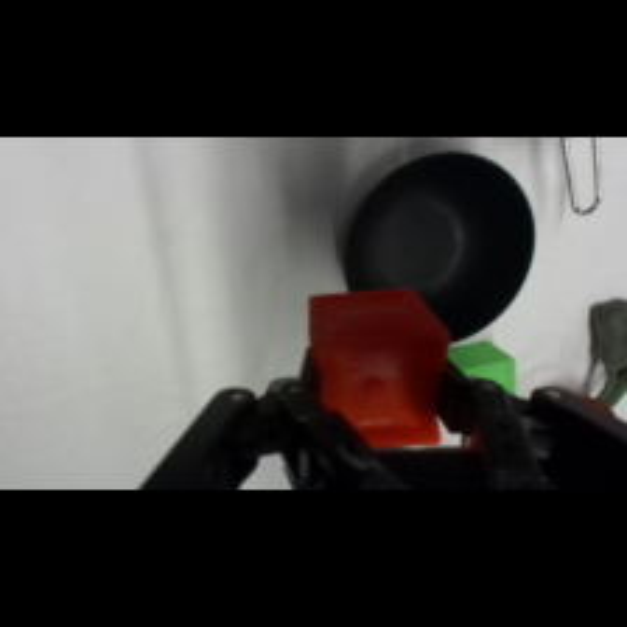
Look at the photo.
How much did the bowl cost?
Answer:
I can't tell from the photo.
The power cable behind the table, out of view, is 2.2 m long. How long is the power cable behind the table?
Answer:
It is 2.2 m long.
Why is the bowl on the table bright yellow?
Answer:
The bowl isn't yellow; it is black.
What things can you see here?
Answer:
I can see a red block held in black gripper fingers, a black bowl, a green block, a bent metal wire object and a grey-green item at the right edge, all over a white surface.
What's the range from the camera to the red cube at (376, 370)? A rough figure will do. Spell it out.
Answer:
Thirteen centimetres.
depth check: the black bowl at (440, 239) vs the spot at (320, 432), which is farther
Answer:
The black bowl at (440, 239).
